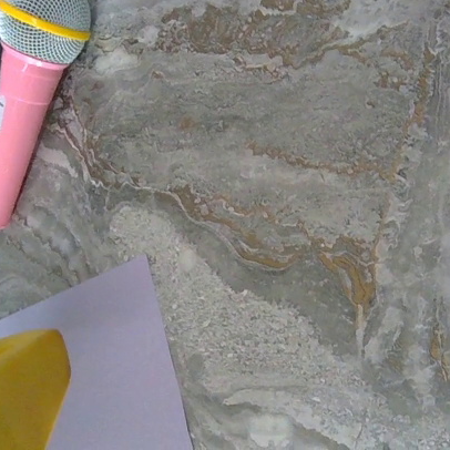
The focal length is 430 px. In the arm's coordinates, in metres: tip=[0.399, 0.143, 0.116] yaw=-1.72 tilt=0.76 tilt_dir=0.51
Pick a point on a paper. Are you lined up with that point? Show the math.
Paper: pixel (122, 402)
Going straight down, the gripper lands at: (402, 296)
Error right in the picture ≈ -0.166 m
Error up in the picture ≈ -0.067 m
Picture right, in the arm's axes = (cos(yaw), sin(yaw)) = (cos(-1.72), sin(-1.72)) = (-0.149, -0.989)
Picture up, in the arm's axes = (-sin(yaw), cos(yaw)) = (0.989, -0.149)
Move = error right · picture right + error up · picture up = -0.166 · (-0.149, -0.989) + (-0.067) · (0.989, -0.149) = (-0.042, 0.174) m
New position = tip + move = (0.399, 0.143) + (-0.042, 0.174) = (0.357, 0.317) m
Distance to move = √((-0.042)² + 0.174²) = 0.179 m
Lined up (within 0.02 m)? 0.179 ≥ 0.02, so no
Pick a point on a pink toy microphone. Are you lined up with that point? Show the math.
Pink toy microphone: pixel (43, 9)
Going straight down, the gripper lands at: (402, 296)
Error right in the picture ≈ -0.182 m
Error up in the picture ≈ 0.159 m
Picture right, in the arm's axes = (cos(yaw), sin(yaw)) = (cos(-1.72), sin(-1.72)) = (-0.149, -0.989)
Picture up, in the arm's axes = (-sin(yaw), cos(yaw)) = (0.989, -0.149)
Move = error right · picture right + error up · picture up = -0.182 · (-0.149, -0.989) + 0.159 · (0.989, -0.149) = (0.184, 0.156) m
New position = tip + move = (0.399, 0.143) + (0.184, 0.156) = (0.583, 0.299) m
Distance to move = √(0.184² + 0.156²) = 0.241 m
Lined up (within 0.02 m)? 0.241 ≥ 0.02, so no
